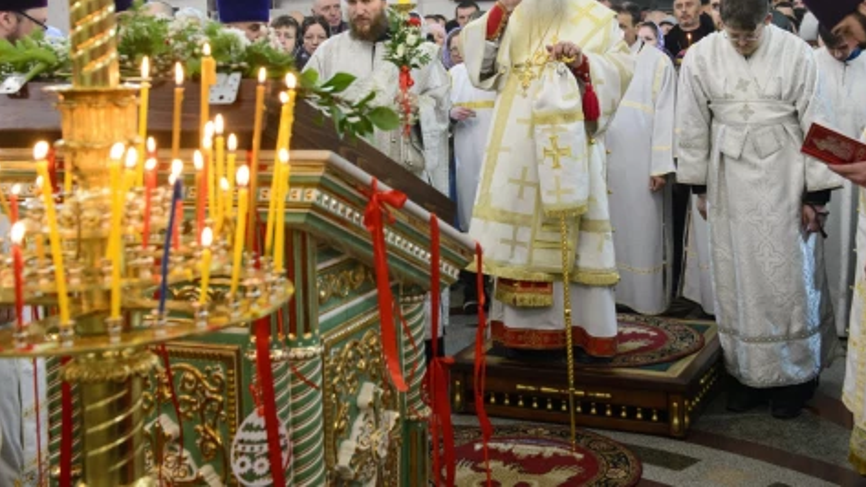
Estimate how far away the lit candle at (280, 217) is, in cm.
140.6
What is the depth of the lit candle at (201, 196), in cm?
137.7
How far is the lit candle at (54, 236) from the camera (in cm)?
122.4
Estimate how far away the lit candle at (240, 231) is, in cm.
134.2
